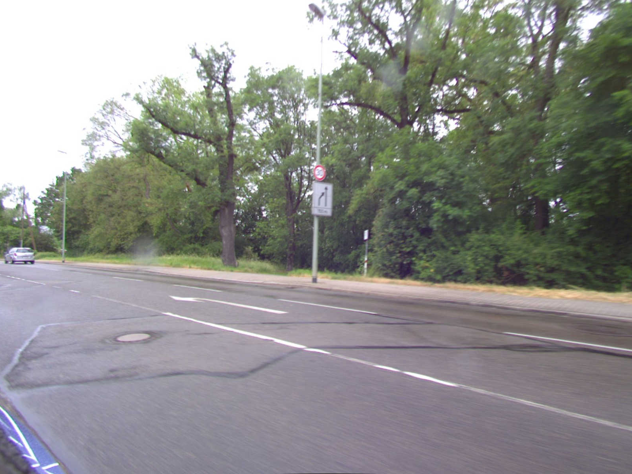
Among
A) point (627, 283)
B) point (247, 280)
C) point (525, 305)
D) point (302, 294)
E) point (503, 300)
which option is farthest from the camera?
point (247, 280)

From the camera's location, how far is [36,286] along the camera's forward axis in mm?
13710

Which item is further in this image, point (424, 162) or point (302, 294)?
point (424, 162)

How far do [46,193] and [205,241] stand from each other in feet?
118

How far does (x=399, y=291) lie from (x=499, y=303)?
3.15m

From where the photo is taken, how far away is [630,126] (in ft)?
35.3

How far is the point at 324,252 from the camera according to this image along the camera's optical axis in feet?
173

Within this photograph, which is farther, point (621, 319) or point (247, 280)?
point (247, 280)

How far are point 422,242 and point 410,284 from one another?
2472 mm

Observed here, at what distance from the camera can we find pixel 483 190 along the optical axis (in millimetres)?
15195

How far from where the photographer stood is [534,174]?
1303 cm

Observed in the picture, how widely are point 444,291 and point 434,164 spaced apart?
552 cm

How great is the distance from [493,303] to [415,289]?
9.69 feet

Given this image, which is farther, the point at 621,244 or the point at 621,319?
the point at 621,244

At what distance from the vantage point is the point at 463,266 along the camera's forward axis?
46.1 feet

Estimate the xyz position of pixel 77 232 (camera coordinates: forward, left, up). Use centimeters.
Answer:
(5753, 3396, 63)

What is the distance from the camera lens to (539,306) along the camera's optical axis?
30.3 ft

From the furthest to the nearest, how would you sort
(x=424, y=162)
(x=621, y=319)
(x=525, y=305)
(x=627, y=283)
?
(x=424, y=162) → (x=627, y=283) → (x=525, y=305) → (x=621, y=319)

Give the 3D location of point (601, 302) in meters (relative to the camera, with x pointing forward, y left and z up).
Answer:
(9.53, -7.09, -1.58)

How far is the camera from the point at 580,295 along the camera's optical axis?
1046cm

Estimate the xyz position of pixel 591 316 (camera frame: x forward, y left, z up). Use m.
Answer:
(8.39, -6.03, -1.68)

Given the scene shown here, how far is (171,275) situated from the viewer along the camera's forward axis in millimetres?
20621

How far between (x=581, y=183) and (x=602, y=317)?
17.3 feet
